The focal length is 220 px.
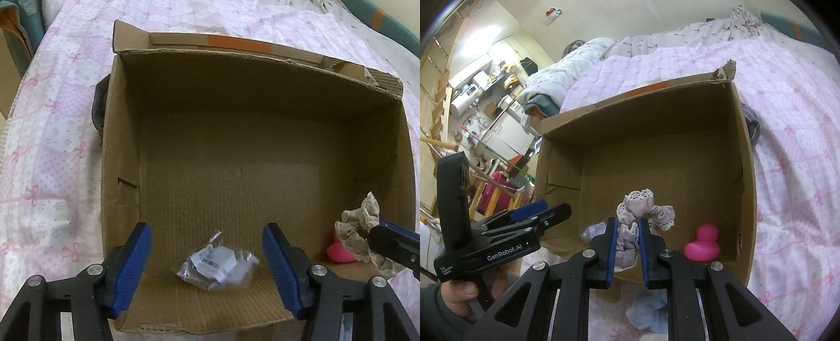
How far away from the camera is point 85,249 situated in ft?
0.63

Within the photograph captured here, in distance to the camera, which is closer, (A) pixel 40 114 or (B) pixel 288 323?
(B) pixel 288 323

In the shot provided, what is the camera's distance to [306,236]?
22.9 centimetres

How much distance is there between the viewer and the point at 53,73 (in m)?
0.27

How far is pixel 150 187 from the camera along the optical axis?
0.21 m

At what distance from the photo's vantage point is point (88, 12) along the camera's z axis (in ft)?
1.13

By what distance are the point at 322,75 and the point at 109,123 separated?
0.530 feet

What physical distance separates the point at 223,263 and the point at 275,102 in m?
0.16

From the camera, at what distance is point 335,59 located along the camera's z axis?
278 mm

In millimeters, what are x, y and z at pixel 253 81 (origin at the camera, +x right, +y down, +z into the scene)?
(35, -73, 168)

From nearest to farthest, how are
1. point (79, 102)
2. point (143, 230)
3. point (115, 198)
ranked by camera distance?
point (143, 230), point (115, 198), point (79, 102)

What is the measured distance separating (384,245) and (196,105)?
0.20 metres

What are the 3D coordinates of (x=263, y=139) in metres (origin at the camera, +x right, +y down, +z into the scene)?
(0.060, -0.034, 0.240)

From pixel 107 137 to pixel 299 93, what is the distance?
166 mm

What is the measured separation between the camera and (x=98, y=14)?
358 millimetres

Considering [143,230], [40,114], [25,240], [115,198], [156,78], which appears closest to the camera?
[143,230]

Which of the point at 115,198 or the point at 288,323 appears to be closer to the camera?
the point at 115,198

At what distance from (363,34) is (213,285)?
1.20 meters

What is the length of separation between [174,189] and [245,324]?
14.3cm

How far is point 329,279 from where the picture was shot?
6.6 centimetres

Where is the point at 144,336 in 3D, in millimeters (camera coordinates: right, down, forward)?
(-61, 155, 156)

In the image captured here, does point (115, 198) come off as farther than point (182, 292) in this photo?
No

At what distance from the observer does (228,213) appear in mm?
222
